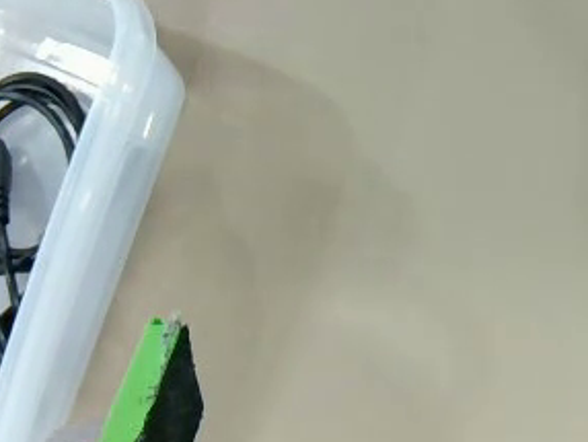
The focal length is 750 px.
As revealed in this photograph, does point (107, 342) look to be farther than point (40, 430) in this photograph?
Yes

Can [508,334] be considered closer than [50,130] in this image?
Yes

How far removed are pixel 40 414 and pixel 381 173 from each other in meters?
0.234

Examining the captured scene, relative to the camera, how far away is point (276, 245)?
1.394 feet

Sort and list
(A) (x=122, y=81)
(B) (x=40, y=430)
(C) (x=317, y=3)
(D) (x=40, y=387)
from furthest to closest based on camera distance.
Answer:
(C) (x=317, y=3)
(B) (x=40, y=430)
(D) (x=40, y=387)
(A) (x=122, y=81)

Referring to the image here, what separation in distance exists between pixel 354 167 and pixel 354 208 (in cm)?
2.3

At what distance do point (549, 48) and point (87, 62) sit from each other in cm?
28.1

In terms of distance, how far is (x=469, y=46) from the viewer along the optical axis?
0.404m

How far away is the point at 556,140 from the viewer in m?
0.388

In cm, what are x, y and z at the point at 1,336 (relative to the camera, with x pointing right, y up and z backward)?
(-16.7, -6.7, -40.0)

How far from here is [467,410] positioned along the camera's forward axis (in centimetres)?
39.2

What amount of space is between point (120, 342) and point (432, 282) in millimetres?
192

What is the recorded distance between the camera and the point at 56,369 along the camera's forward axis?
39.4cm

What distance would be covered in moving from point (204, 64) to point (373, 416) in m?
0.228

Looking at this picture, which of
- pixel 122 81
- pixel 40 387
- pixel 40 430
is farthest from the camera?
pixel 40 430

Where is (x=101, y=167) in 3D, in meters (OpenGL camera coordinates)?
(-0.091, 0.024, -0.344)

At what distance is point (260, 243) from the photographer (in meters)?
0.428

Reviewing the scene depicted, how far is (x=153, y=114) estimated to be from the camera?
1.293 ft

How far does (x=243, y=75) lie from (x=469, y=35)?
13.5 centimetres

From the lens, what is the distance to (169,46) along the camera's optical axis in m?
0.451

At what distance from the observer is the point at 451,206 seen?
0.401 metres

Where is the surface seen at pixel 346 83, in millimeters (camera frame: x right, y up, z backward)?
(29, 79, -421)
